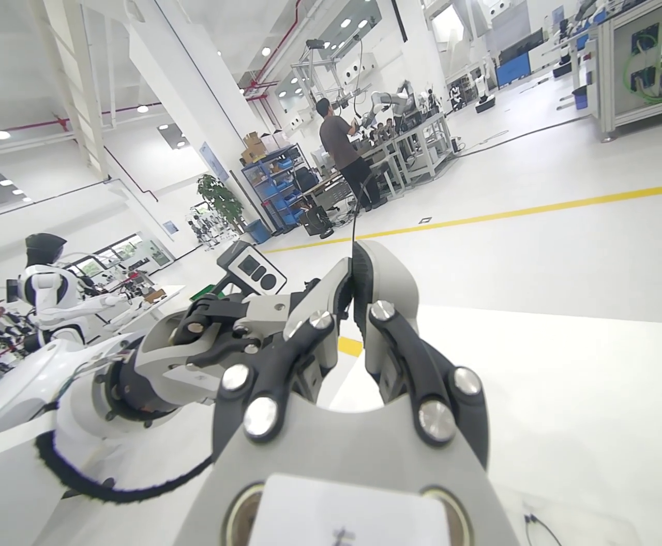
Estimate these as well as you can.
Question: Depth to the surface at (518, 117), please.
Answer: 13.2 ft

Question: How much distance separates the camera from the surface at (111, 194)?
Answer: 18.2 ft

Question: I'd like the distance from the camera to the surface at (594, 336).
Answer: 1.0 ft

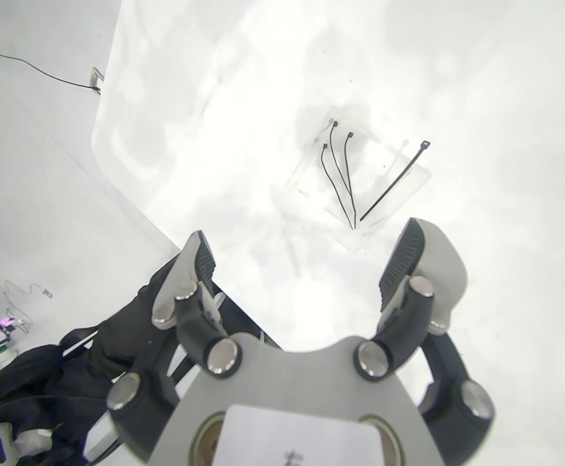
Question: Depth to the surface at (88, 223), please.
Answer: 4.9 ft

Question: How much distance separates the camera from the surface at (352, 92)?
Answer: 0.6 ft

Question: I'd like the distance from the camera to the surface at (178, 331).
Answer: 0.2 ft

